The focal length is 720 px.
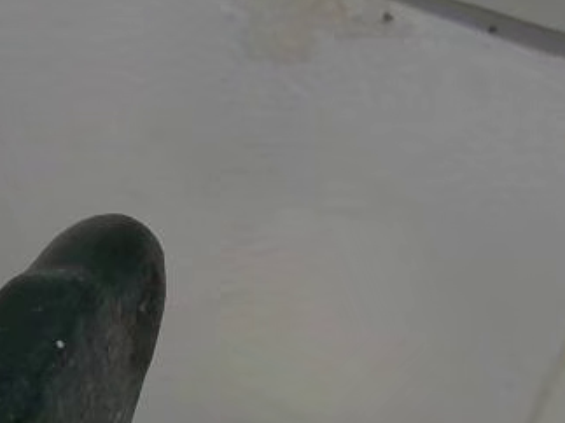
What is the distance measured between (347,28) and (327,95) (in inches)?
1.43

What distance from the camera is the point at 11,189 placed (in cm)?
40.5

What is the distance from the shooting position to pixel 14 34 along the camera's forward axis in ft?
1.189

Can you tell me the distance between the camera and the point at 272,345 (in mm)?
453

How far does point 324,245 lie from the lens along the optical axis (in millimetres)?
417

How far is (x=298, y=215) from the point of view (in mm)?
407

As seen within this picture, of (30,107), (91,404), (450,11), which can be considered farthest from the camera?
(30,107)

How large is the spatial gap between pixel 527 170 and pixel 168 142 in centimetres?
19.7

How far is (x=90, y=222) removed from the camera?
0.098 metres

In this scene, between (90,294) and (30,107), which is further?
(30,107)

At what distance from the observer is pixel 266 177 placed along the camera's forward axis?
39.6cm

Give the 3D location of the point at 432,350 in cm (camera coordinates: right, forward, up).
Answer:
(9.6, 45.1, -8.9)

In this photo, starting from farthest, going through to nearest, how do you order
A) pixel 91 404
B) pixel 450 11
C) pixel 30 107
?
pixel 30 107, pixel 450 11, pixel 91 404

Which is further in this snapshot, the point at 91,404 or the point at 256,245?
the point at 256,245

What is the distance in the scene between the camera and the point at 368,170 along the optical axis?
0.391 meters

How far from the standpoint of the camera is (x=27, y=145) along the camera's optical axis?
1.287 ft

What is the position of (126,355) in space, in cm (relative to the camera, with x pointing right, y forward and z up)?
(-1.9, 8.9, -1.7)

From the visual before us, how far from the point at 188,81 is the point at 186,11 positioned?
0.036 meters

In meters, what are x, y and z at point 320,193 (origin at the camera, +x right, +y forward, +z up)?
(0.022, 0.400, 0.010)

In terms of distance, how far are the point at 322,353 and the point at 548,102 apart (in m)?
0.208

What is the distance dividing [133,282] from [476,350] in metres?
0.397

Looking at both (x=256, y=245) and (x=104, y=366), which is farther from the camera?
(x=256, y=245)

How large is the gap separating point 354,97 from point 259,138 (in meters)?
0.056
